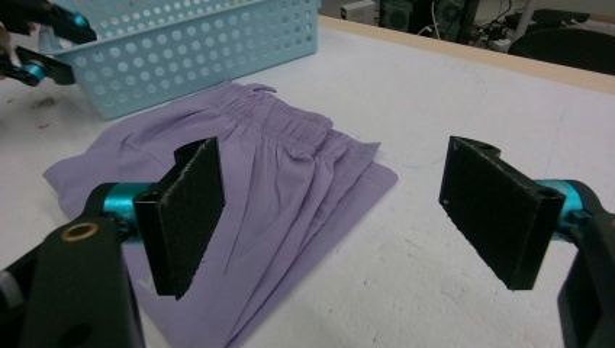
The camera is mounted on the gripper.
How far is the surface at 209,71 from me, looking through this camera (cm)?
About 36.0 centimetres from the camera.
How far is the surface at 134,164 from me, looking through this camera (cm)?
About 25.5 centimetres from the camera.
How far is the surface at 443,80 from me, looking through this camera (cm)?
About 34.7 centimetres from the camera.
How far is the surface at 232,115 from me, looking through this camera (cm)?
About 28.0 centimetres from the camera.
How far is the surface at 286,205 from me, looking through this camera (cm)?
About 22.7 centimetres from the camera.
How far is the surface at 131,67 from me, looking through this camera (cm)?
About 31.6 centimetres from the camera.
